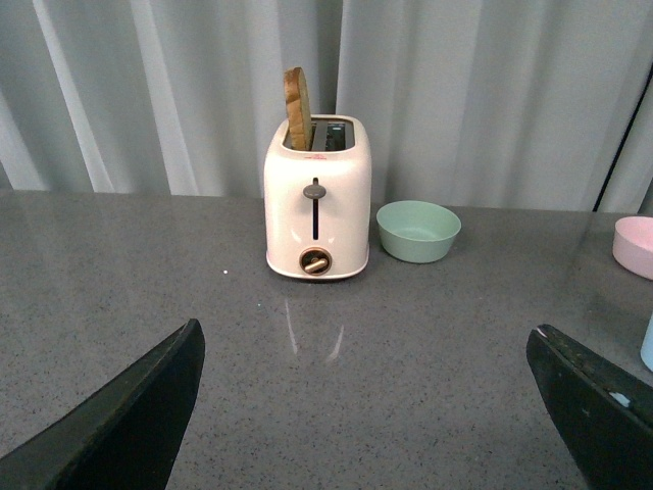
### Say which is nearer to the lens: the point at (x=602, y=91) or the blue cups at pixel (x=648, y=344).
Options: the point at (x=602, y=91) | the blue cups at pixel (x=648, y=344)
the blue cups at pixel (x=648, y=344)

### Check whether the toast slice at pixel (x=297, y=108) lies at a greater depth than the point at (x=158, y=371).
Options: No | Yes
Yes

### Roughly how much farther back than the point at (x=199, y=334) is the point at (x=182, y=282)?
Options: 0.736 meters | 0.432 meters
0.432 meters

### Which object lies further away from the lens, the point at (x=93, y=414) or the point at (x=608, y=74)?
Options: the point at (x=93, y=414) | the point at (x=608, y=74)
the point at (x=608, y=74)

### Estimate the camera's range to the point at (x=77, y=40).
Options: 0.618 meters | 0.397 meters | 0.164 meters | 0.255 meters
0.618 meters

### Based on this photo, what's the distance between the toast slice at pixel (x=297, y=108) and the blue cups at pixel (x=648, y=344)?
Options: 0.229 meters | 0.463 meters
0.463 meters

